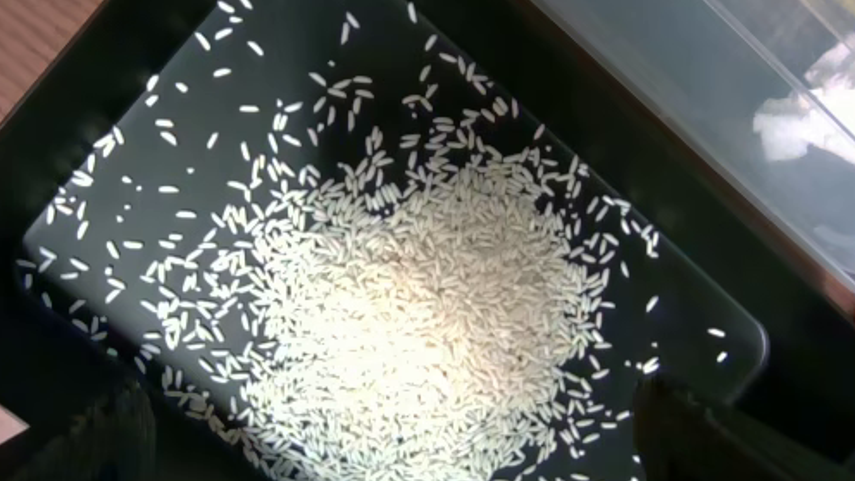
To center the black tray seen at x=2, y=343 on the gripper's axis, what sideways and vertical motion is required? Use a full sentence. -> The sideways and vertical offset from the gripper's axis to the black tray seen at x=2, y=343 is 131 mm left and 53 mm down.
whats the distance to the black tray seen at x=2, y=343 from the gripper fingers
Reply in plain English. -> Straight-line range from the fingertips to the black tray seen at x=2, y=343: 162 mm.
